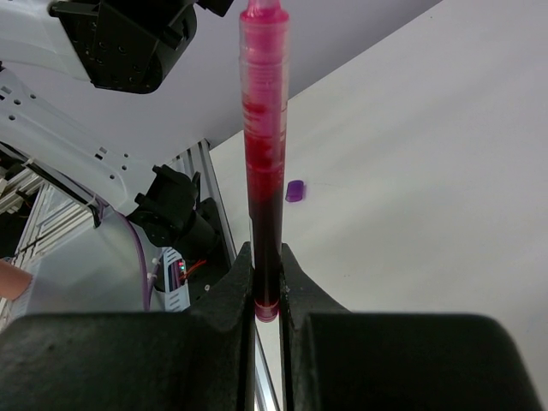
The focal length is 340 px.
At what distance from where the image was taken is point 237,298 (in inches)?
3.46

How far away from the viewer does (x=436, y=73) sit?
0.53 metres

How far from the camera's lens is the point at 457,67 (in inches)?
20.24

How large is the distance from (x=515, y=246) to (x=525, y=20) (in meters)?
0.40

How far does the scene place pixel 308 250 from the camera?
0.44 meters

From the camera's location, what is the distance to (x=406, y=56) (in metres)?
0.59

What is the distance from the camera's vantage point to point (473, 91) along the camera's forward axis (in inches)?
18.50

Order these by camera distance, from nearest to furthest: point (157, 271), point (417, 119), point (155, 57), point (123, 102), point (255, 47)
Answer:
1. point (255, 47)
2. point (155, 57)
3. point (417, 119)
4. point (157, 271)
5. point (123, 102)

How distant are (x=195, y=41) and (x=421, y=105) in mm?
420

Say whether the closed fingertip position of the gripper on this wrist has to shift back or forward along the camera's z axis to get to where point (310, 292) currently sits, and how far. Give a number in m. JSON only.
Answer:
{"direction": "back", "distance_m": 0.057}

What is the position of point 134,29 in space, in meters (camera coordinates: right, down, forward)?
(-0.085, -0.108, 0.203)

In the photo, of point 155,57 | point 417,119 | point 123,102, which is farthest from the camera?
point 123,102

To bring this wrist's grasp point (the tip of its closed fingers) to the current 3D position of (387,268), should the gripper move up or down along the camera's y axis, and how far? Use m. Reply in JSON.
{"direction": "down", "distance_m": 0.049}

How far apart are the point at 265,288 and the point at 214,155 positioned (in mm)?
608

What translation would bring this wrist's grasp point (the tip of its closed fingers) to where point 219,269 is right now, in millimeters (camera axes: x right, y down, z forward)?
(-73, 69, 326)

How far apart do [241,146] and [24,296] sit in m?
0.56

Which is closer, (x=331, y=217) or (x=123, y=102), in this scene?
(x=331, y=217)

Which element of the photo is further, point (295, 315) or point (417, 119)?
point (417, 119)

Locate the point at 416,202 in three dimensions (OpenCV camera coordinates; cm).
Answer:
(17.5, -0.5, 40.5)

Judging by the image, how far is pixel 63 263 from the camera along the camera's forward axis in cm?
71.8

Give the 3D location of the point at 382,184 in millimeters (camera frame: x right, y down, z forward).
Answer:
(147, -29, 446)

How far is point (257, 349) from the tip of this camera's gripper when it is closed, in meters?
0.07

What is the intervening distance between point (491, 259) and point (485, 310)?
5.3 cm

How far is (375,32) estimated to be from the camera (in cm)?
70.9

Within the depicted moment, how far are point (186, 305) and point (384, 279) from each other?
27.5 centimetres

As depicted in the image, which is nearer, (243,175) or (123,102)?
(243,175)

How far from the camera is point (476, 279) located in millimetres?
323
